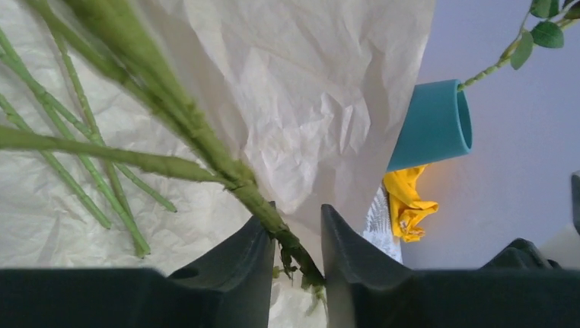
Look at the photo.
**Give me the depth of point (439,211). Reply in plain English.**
Estimated at 745 mm.

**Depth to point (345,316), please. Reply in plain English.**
Around 65 mm.

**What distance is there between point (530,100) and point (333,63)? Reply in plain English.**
562 mm

